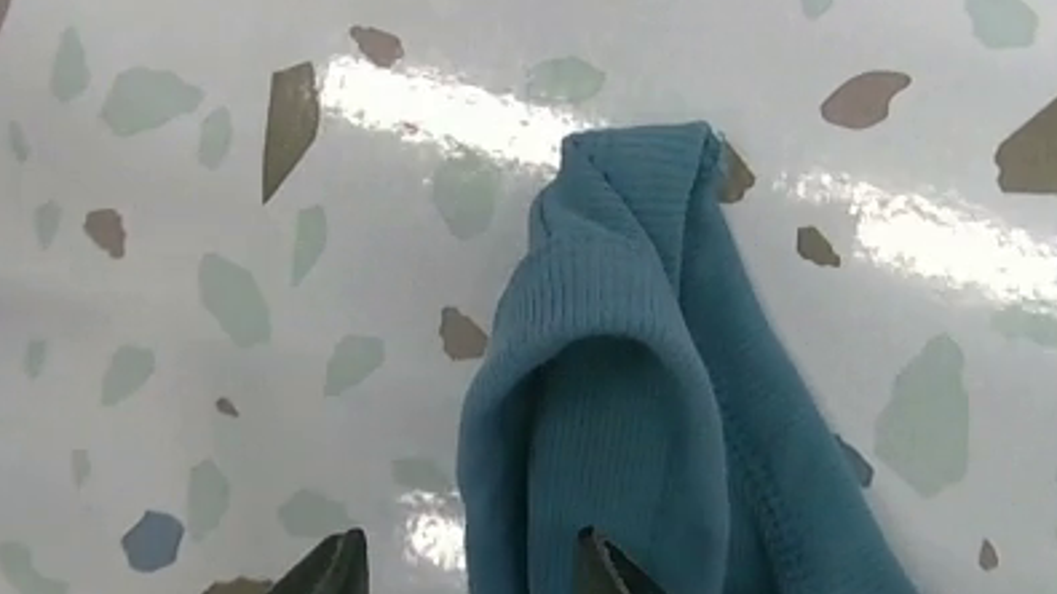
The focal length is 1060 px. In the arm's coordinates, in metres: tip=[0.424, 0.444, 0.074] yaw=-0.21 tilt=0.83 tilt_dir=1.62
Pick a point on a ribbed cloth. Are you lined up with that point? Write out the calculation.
Ribbed cloth: at (643, 410)
Where the gripper would land if it went straight down: (521, 523)
Error right in the picture ≈ 0.020 m
Error up in the picture ≈ 0.020 m
Picture right, in the arm's axes = (cos(yaw), sin(yaw)) = (cos(-0.21), sin(-0.21)) = (0.978, -0.208)
Picture up, in the arm's axes = (-sin(yaw), cos(yaw)) = (0.208, 0.978)
Move = error right × picture right + error up × picture up = 0.020 × (0.978, -0.208) + 0.020 × (0.208, 0.978) = (0.024, 0.015) m
Target = tip + move = (0.424, 0.444) + (0.024, 0.015) = (0.448, 0.459) m
Length of the move = √(0.024² + 0.015²) = 0.028 m
Lined up (within 0.02 m)? 0.028 ≥ 0.02, so no
